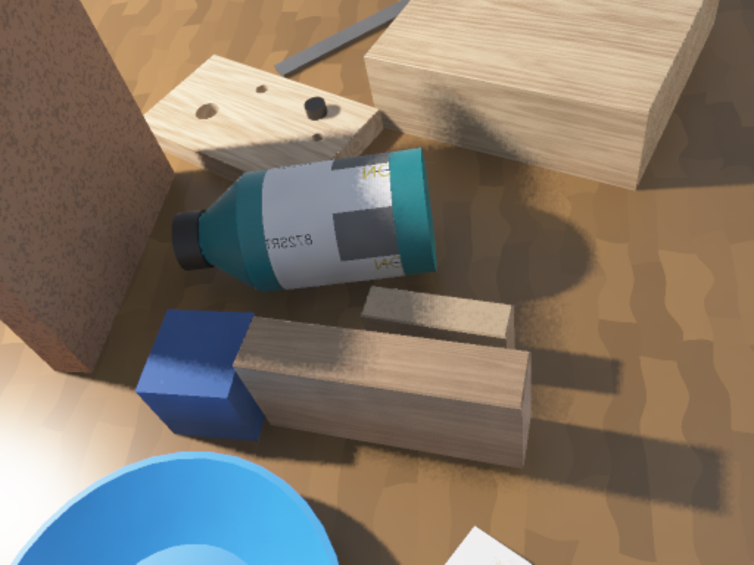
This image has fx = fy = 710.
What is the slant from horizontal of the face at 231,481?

40 degrees.

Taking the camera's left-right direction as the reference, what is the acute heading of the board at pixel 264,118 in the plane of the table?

36 degrees.

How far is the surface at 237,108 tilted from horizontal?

0 degrees.

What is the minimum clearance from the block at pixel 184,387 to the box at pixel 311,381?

5 mm.

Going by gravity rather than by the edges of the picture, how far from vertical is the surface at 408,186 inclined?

71 degrees.

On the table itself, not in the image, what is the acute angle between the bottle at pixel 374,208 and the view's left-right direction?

1 degree.

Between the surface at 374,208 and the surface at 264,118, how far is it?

150 mm.

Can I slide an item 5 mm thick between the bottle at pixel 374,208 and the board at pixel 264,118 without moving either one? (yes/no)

Yes.

